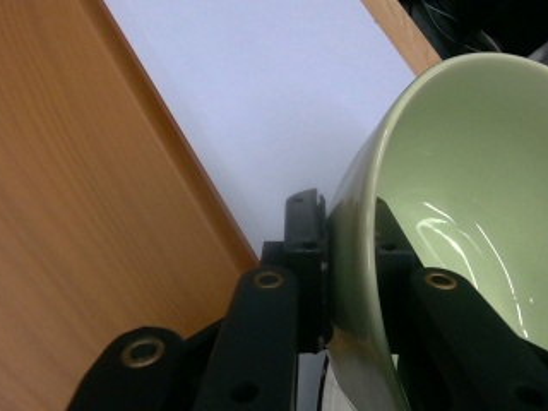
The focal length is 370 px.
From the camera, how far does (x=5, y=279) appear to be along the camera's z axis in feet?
0.493

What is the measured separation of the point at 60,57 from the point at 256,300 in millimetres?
192

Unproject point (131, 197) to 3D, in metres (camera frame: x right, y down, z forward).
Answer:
(-0.068, -0.004, 0.182)

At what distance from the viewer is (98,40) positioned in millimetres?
209

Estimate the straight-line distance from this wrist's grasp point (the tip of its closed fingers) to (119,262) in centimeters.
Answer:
10.3

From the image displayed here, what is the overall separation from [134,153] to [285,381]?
16.7cm

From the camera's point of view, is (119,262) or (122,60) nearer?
(119,262)

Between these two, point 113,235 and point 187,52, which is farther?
point 187,52

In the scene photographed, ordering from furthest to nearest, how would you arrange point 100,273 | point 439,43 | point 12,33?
point 439,43 > point 12,33 > point 100,273

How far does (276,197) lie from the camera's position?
217mm

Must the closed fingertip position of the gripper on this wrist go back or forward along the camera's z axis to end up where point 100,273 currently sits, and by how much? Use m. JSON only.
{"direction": "forward", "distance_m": 0.052}

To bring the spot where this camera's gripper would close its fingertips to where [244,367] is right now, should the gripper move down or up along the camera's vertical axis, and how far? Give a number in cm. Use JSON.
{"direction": "down", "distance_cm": 1.7}

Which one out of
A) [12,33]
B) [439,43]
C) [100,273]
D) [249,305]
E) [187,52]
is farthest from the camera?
[439,43]

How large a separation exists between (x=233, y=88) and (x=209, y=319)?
142mm

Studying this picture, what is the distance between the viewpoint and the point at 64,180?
0.173 metres

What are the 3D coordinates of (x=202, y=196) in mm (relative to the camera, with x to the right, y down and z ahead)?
(-36, -5, 193)

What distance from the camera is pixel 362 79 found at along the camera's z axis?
0.962 feet

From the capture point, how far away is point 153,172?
19.1 centimetres

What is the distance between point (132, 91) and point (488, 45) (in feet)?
5.573

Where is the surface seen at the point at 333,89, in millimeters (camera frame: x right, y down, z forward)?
(44, -86, 274)

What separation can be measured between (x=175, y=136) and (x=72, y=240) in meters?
0.070

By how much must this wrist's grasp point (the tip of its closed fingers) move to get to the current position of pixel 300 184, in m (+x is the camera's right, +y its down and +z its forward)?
(0.001, -0.019, 0.116)

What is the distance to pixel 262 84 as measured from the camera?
248 mm

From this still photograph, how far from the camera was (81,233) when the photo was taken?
0.549ft

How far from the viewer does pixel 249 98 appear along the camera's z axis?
23.8cm

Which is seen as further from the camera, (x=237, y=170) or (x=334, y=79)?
(x=334, y=79)

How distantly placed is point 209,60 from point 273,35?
62 millimetres
